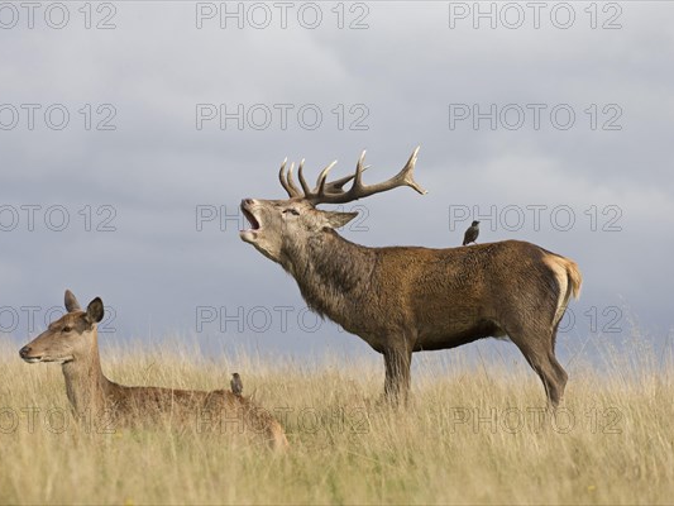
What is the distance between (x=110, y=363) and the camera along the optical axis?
28792 mm

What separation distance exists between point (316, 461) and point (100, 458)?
204 cm

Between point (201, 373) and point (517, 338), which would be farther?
point (201, 373)

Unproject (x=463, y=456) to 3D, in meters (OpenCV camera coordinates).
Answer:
(0.90, 1.45, 16.27)

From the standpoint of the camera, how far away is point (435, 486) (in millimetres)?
14364

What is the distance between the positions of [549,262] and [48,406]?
194 inches

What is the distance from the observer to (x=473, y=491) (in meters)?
13.6

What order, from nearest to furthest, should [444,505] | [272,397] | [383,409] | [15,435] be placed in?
1. [444,505]
2. [15,435]
3. [383,409]
4. [272,397]

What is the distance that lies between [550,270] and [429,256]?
56.4 inches

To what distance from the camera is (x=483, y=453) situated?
1640cm

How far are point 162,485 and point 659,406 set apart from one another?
8478mm

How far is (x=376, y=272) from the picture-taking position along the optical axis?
2196 cm

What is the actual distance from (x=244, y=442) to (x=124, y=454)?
7.46ft

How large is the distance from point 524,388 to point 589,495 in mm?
11486

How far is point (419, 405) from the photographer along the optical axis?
21.8m

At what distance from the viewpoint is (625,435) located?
17.1 meters

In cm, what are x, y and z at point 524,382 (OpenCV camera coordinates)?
(210, 146, 2563)

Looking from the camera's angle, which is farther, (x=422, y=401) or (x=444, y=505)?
(x=422, y=401)

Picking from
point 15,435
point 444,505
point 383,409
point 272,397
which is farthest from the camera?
point 272,397

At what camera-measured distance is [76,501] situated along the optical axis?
41.3ft

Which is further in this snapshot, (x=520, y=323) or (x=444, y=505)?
(x=520, y=323)

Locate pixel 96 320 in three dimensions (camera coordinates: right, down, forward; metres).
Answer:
(-1.95, 0.55, 18.47)

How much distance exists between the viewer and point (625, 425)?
18.0 meters
